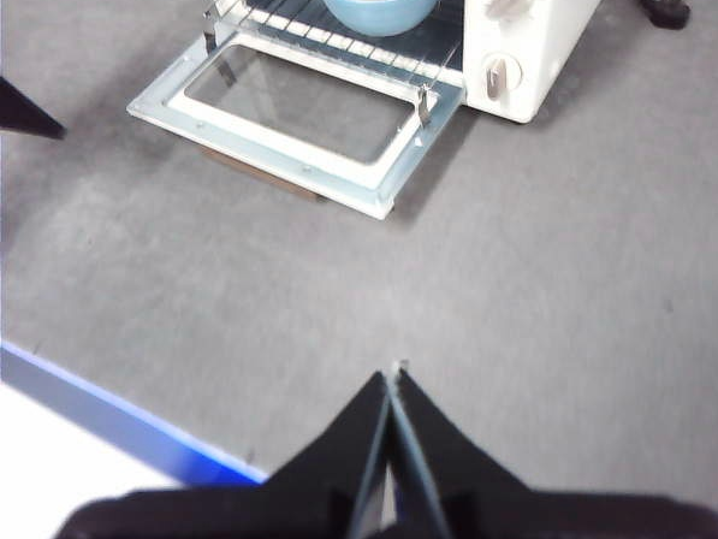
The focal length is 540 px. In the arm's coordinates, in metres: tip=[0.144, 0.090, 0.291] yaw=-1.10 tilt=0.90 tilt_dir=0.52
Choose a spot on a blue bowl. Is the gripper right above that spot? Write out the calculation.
Blue bowl: at (389, 16)
Where the gripper would land: (410, 521)
Gap right in the picture ≈ -0.014 m
Gap up in the picture ≈ 0.365 m
Picture right, in the arm's axes = (cos(yaw), sin(yaw)) = (cos(-1.10), sin(-1.10)) = (0.454, -0.891)
Picture up, in the arm's axes = (-sin(yaw), cos(yaw)) = (0.891, 0.454)
Move = gap right × picture right + gap up × picture up = -0.014 × (0.454, -0.891) + 0.365 × (0.891, 0.454) = (0.319, 0.178) m
Target = tip + move = (0.144, 0.090) + (0.319, 0.178) = (0.463, 0.268) m
Distance to move = √(0.319² + 0.178²) = 0.365 m
Lined up (within 0.02 m)? 0.365 ≥ 0.02, so no
